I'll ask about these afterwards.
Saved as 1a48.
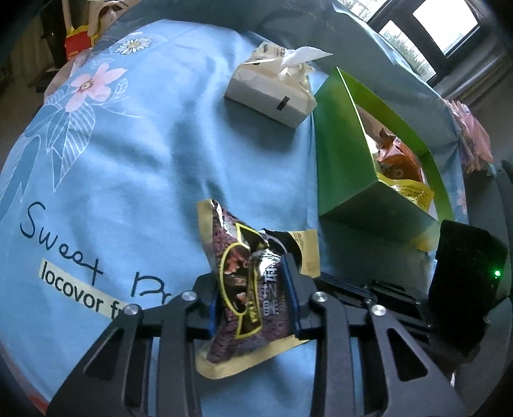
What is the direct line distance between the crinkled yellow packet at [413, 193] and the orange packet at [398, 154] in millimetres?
51
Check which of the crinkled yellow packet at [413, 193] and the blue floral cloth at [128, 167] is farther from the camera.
crinkled yellow packet
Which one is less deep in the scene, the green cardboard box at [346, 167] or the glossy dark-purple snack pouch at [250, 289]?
glossy dark-purple snack pouch
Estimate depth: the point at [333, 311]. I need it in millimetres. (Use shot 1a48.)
67
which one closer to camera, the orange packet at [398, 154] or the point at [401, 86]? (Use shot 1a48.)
orange packet at [398, 154]
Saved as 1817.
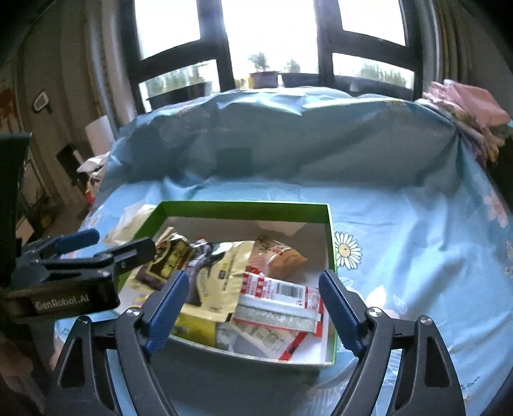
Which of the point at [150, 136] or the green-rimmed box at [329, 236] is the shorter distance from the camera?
green-rimmed box at [329, 236]
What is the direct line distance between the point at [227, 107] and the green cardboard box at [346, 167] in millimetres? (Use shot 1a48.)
129
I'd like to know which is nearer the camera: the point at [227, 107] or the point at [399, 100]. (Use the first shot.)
point at [227, 107]
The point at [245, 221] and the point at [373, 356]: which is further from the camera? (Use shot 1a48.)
point at [245, 221]
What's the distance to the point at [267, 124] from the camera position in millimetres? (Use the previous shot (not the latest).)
194
